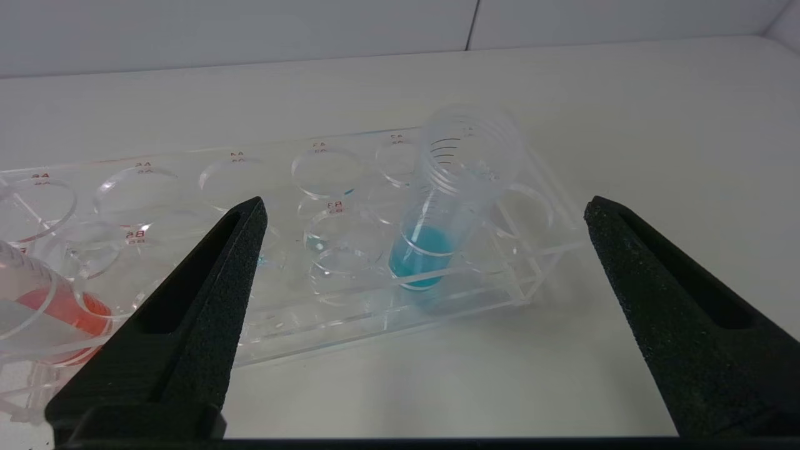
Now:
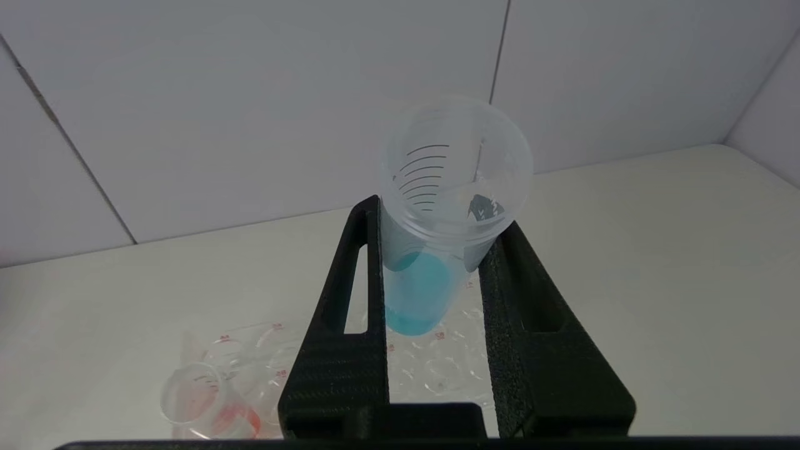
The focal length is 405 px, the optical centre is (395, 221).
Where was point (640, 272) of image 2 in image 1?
[669, 159]
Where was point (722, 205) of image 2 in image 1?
[760, 96]
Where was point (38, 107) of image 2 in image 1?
out of view
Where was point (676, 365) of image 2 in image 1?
[719, 267]
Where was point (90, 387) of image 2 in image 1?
out of view
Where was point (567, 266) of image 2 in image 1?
[580, 147]
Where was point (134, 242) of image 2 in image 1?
out of view
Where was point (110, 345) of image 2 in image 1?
out of view
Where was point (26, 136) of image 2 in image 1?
out of view
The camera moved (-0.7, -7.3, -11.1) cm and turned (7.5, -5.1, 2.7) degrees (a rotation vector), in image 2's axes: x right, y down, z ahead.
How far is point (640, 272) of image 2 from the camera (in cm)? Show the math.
In image 1: (669, 159)
Lens distortion: small
Corrected for the turn = (669, 159) rotated by (-7.5, 5.1, -2.7) degrees = (718, 196)
Parallax in x = 718 - 640 = 78 px
Pixels from centre = 718 - 395 = 323 px
Depth = (focal length * move right - pixels from centre * move ahead) / parallax = (405 * (-0.7) - 323 * (-11.1)) / 78 = (-283.5 - (-3585.3)) / 78 = 3301.8 / 78 = 42.3 cm
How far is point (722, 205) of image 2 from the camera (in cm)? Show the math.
In image 1: (760, 96)
Lens distortion: small
Corrected for the turn = (760, 96) rotated by (-7.5, 5.1, -2.7) degrees = (810, 125)
Parallax in x = 810 - 722 = 88 px
Pixels from centre = 810 - 395 = 415 px
Depth = (focal length * move right - pixels from centre * move ahead) / parallax = (405 * (-0.7) - 415 * (-11.1)) / 88 = (-283.5 - (-4606.5)) / 88 = 4323 / 88 = 49.1 cm
